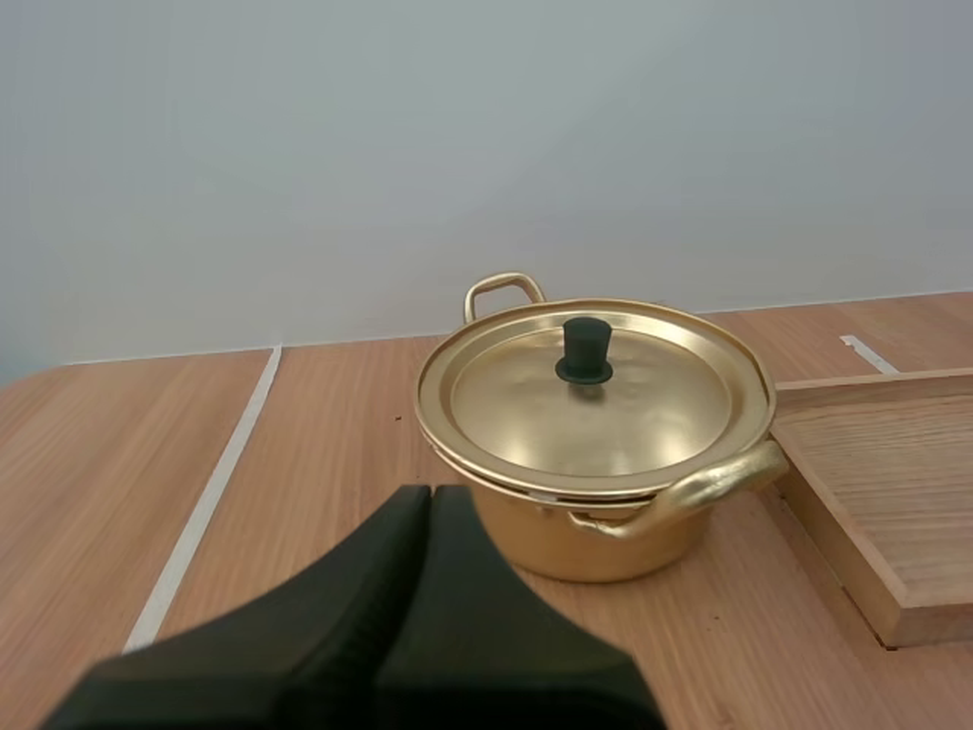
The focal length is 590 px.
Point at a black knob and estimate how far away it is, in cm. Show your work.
Pixel: (586, 350)
Edge pixels: (583, 317), (583, 384)
Size in the image = 384 − 317 = 67 px
Real size ≈ 3.1 cm
Depth = focal length × real size / size in the image = 590 × 3.1 / 67 = 27.3 cm
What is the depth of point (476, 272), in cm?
47.0
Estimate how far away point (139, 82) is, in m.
0.380
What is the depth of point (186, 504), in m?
0.331
